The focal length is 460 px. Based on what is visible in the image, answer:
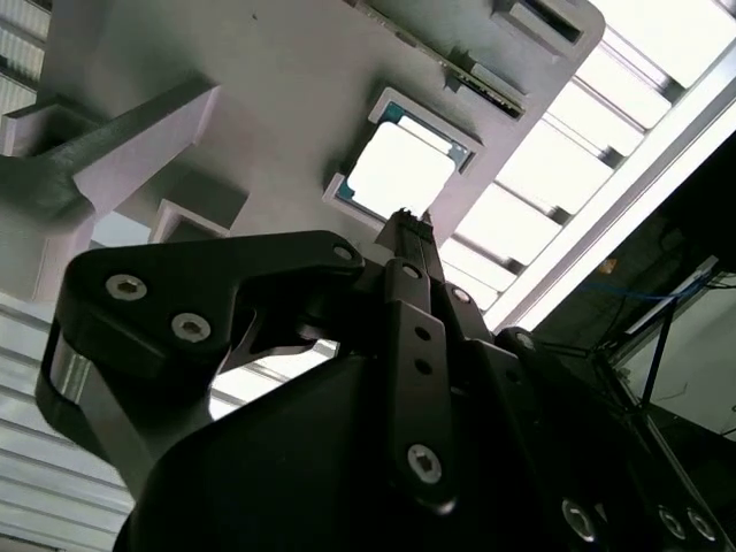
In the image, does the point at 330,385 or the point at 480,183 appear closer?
the point at 330,385

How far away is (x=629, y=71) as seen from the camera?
21.8 cm

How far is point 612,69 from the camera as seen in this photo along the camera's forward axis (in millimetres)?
217

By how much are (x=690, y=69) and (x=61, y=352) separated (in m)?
0.275

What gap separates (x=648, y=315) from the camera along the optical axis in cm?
102.1

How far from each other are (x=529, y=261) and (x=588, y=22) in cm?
13.1

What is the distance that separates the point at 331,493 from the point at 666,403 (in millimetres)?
1582

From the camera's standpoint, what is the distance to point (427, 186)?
0.227 m

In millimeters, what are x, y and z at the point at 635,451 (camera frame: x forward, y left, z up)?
(92, -55, -36)

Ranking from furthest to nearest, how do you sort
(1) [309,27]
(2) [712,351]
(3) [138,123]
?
1. (2) [712,351]
2. (1) [309,27]
3. (3) [138,123]

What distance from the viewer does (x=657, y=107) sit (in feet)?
0.744

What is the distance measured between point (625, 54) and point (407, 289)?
0.601 ft

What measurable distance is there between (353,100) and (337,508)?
0.195 meters

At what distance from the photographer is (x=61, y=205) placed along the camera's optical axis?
0.106 meters

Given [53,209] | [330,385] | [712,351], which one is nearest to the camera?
[330,385]

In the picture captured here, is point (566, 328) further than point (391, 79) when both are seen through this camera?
Yes

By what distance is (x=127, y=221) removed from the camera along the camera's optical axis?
260 millimetres

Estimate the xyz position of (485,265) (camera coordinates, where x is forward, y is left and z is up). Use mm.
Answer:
(277, -73, 5)

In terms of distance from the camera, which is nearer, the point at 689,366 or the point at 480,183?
the point at 480,183

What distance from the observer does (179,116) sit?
7.26 inches

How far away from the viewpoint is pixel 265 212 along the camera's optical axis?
251 millimetres

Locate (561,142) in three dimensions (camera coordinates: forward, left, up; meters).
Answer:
(0.236, -0.102, 0.069)

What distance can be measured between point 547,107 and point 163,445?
8.71 inches
